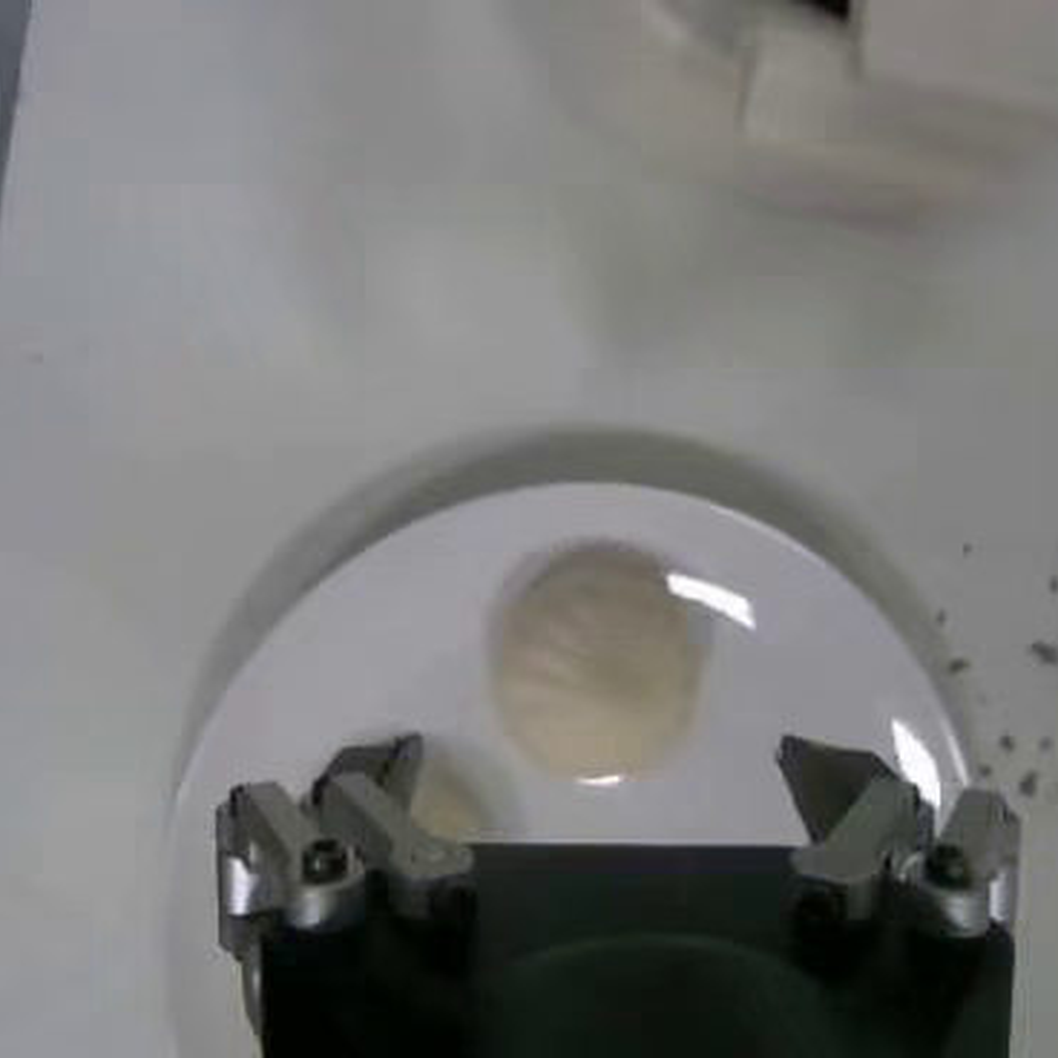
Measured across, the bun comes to 7.6 cm.
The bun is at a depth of 33.8 cm.
